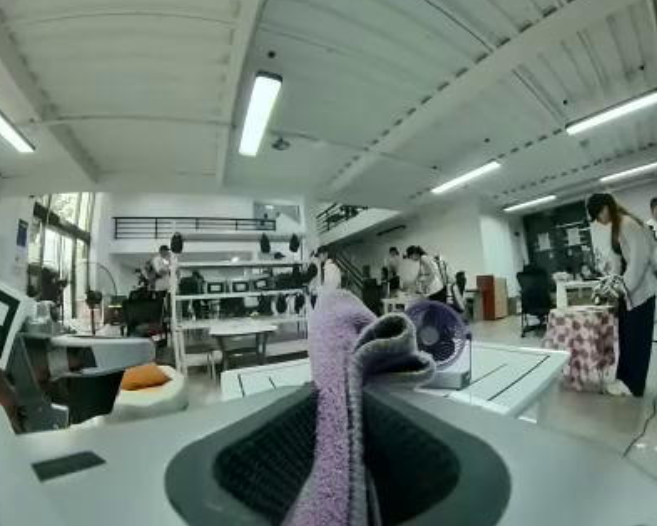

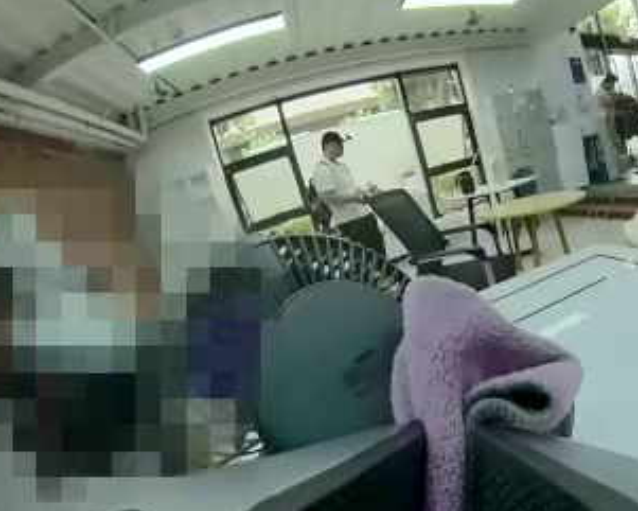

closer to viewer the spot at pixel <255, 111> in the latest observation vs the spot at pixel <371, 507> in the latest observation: the spot at pixel <371, 507> in the latest observation
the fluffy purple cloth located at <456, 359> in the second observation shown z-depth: 0.3 ft
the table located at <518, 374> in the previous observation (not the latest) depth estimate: 1.5 ft
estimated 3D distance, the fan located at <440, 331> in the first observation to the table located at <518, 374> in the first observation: 0.8 ft
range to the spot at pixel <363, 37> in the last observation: 12.2 ft
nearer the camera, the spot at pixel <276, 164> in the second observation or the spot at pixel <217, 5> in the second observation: the spot at pixel <217, 5> in the second observation
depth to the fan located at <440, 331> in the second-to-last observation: 1.6 ft
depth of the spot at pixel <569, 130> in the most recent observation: 11.4 ft
